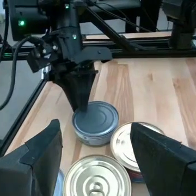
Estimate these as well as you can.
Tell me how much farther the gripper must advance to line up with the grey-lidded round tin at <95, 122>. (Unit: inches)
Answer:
7.1 in.
